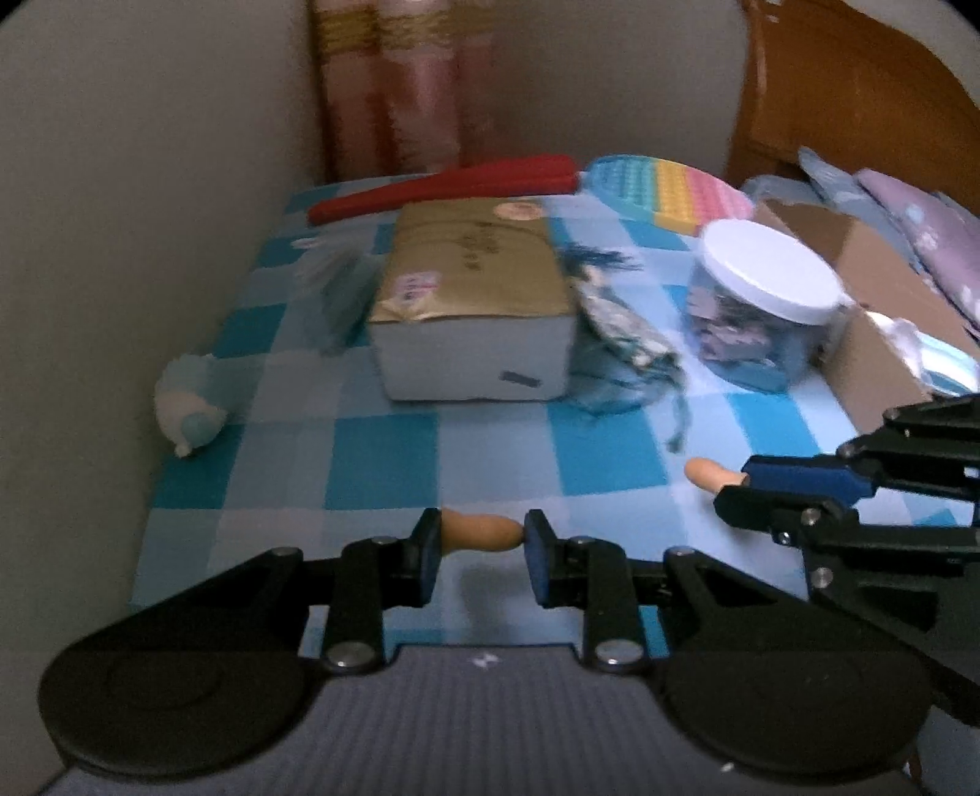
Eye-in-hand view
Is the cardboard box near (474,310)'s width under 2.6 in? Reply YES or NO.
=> NO
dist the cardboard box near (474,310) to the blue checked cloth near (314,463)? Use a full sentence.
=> The cardboard box near (474,310) and the blue checked cloth near (314,463) are 4.2 in apart.
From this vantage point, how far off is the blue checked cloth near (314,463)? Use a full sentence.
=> Along the camera's viewing axis, the blue checked cloth near (314,463) is 8.4 in out.
